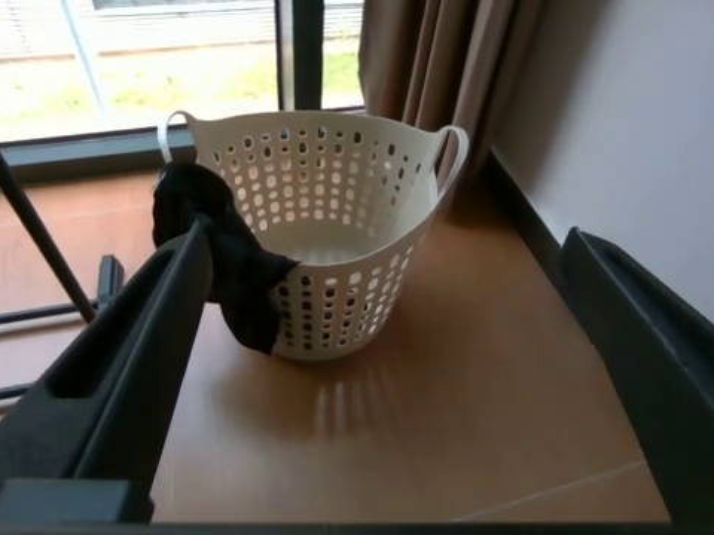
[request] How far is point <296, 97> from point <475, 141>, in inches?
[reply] Around 15.4 in.
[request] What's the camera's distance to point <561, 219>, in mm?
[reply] Estimated at 1014 mm.
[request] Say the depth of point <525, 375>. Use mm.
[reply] Estimated at 842 mm.
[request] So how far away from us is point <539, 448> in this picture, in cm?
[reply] I'd say 75.7 cm.
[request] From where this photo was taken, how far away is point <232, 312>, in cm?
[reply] Somewhere near 66.9 cm.
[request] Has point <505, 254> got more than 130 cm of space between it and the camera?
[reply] no
